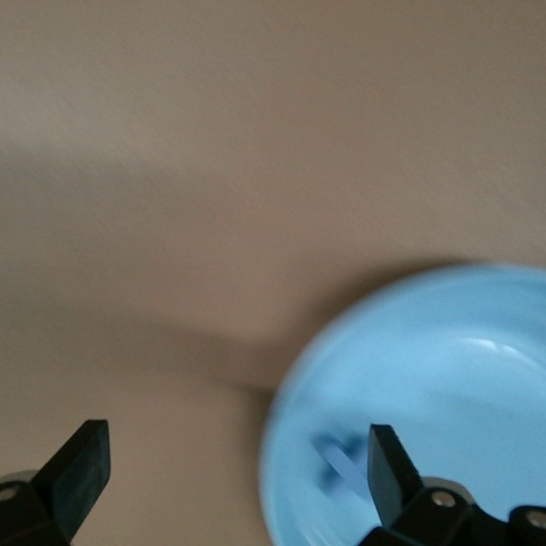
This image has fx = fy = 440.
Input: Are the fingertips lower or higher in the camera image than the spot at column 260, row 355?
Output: lower
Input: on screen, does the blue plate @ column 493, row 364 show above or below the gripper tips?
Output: above
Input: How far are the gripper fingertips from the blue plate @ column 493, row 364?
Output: 13.1 centimeters
